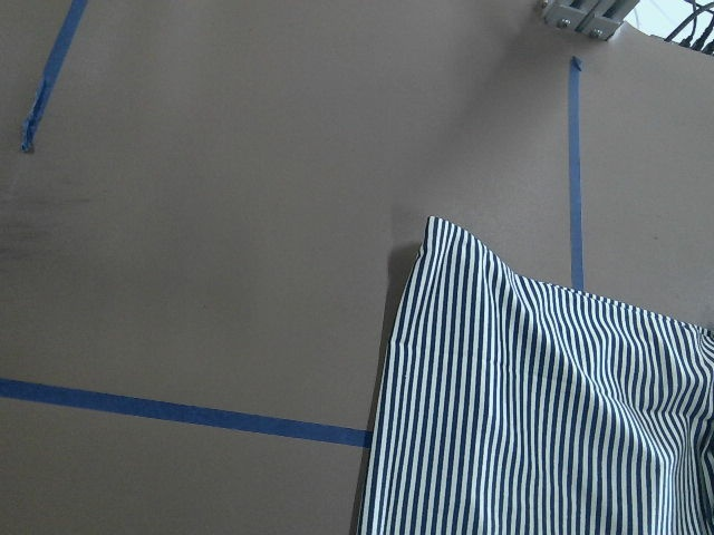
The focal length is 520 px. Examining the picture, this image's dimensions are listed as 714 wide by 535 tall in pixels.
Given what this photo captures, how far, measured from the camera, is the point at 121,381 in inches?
11.99

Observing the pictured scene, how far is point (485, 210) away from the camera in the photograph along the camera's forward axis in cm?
39.7

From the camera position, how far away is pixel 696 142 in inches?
18.33

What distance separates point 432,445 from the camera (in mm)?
328

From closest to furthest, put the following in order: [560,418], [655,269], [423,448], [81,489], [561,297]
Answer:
[81,489] < [423,448] < [560,418] < [561,297] < [655,269]

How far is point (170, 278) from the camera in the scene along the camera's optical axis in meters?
0.329

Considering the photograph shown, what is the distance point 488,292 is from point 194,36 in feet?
0.941

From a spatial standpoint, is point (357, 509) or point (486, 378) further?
point (486, 378)

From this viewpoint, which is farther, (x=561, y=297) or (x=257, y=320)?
(x=561, y=297)

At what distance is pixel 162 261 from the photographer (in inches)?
13.04

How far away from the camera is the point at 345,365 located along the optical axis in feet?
1.103

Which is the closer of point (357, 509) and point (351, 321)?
point (357, 509)

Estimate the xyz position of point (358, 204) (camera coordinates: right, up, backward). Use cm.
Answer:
(0.1, 4.8, -37.4)

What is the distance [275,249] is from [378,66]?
0.178m

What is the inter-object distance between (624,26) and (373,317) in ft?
1.254

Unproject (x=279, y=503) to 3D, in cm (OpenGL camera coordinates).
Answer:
(-4.6, -13.6, -30.3)

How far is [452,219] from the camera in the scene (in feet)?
1.274

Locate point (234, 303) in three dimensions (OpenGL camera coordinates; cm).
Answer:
(-7.9, -2.1, -33.3)

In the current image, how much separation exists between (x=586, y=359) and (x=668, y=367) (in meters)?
0.066

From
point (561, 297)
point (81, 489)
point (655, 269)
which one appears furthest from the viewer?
point (655, 269)

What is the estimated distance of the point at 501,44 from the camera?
450mm

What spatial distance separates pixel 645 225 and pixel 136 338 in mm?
393

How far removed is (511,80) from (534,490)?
322mm
